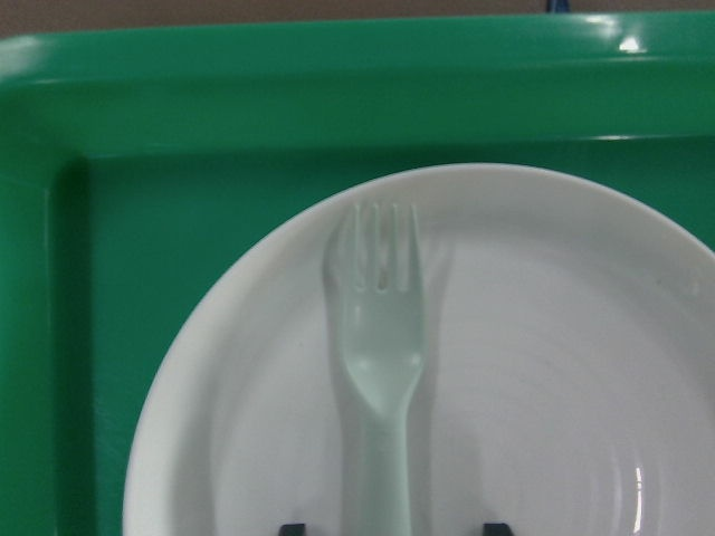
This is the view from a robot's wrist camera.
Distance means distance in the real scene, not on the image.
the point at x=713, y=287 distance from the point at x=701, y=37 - 2.6 inches
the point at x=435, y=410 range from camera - 5.9 inches
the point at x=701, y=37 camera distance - 5.2 inches
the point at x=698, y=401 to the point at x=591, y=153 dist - 3.1 inches
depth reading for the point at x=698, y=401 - 5.9 inches
